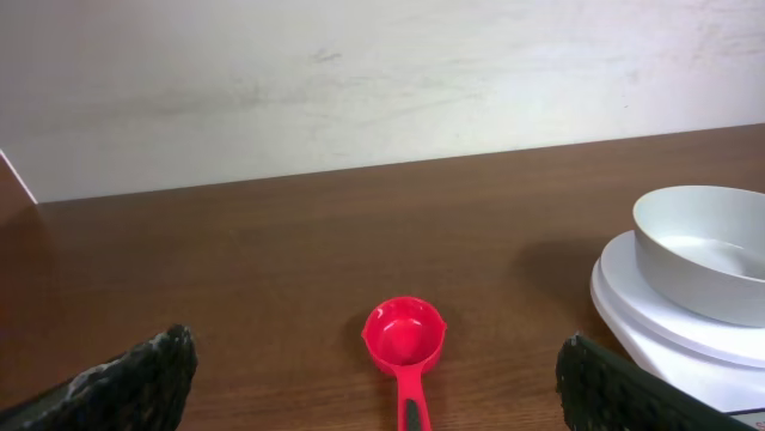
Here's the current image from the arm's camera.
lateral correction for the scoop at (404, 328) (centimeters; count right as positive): 1.7
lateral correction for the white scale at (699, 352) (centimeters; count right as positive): 20.2
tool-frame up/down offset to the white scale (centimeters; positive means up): -11.3
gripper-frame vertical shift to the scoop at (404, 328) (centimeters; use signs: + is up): -14.1
